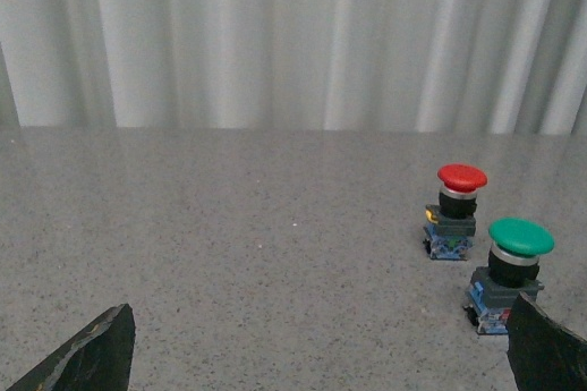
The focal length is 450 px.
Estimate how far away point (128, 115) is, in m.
0.673
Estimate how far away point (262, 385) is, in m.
0.268
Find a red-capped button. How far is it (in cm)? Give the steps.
Position in the image: (461, 178)
Edge pixels: (441, 179), (486, 179)
Span in pixels = 486 - 441 = 45 px
Actual span ≈ 3.5 cm
Distance from the camera = focal length · actual span / span in pixels = 450 · 3.5 / 45 = 35.0 cm
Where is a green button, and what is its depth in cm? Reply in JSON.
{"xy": [519, 236], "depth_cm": 28.0}
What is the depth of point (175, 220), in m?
0.442
